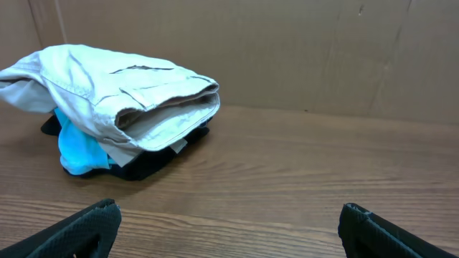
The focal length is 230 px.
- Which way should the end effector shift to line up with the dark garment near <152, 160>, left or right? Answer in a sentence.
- Compared with the jaws, the dark garment near <152, 160> is off to the left.
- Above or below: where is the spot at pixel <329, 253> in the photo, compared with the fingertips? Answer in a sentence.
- In the photo, the spot at pixel <329, 253> is below the fingertips.
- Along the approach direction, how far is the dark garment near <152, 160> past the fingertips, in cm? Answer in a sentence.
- The forward offset of the dark garment near <152, 160> from the gripper's fingertips along the gripper's pointing direction is 23.3 centimeters.
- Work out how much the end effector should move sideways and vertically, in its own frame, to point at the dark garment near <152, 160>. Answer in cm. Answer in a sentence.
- The in-plane displacement from the gripper axis to the dark garment near <152, 160> amounts to 12.1 centimeters to the left and 13.1 centimeters down.
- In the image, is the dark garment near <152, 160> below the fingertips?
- No.
